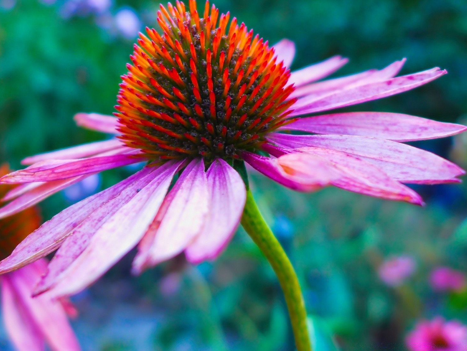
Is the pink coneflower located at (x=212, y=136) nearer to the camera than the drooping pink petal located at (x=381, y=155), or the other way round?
Checking the drooping pink petal located at (x=381, y=155) against the pink coneflower located at (x=212, y=136), the one with less depth is the drooping pink petal.
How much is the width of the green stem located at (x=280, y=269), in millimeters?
From the image, the width of the green stem located at (x=280, y=269) is estimated at 3 millimeters.
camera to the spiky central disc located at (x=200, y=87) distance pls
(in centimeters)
The range from the camera to the spiky central disc located at (x=200, y=87) is 13.2 centimeters.
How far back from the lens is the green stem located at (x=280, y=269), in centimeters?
The green stem located at (x=280, y=269) lies at roughly 10.4 centimeters from the camera.
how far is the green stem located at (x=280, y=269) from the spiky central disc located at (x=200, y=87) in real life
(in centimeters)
The distance of the spiky central disc located at (x=200, y=87) from the green stem located at (x=280, y=269) is about 4.8 centimeters.
